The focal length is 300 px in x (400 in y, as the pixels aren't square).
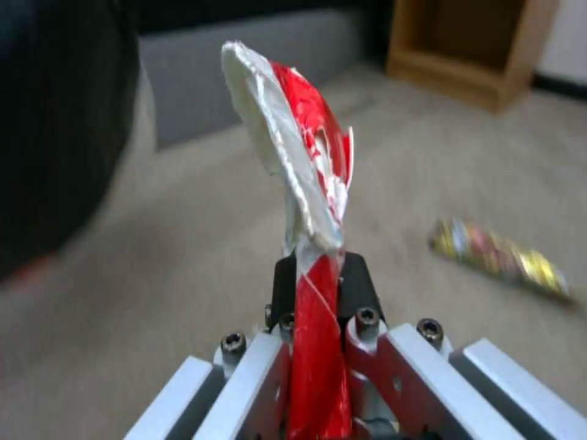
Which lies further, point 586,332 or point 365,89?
point 365,89

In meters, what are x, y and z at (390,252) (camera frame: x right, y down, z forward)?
(0.153, 0.042, 0.473)

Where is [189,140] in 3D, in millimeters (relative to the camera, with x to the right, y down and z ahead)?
(-245, -135, 720)

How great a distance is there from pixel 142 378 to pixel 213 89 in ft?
1.762

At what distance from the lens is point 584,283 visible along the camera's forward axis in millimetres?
436

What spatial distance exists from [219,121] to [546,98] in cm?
104.1

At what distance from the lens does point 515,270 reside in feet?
1.396

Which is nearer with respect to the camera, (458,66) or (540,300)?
(540,300)

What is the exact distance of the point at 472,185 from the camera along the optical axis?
2.013 ft

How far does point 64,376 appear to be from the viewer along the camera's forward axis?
325mm

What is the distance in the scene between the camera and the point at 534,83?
40.66 inches

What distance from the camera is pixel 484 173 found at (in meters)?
0.649

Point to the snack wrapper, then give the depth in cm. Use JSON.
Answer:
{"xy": [498, 258], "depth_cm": 44.3}

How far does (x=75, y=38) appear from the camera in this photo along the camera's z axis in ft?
0.518

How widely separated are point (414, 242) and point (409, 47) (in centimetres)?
81.9

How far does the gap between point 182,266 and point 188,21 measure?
0.433 m

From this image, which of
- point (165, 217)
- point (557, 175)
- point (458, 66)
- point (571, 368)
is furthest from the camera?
point (458, 66)

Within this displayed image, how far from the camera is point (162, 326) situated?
0.371 meters
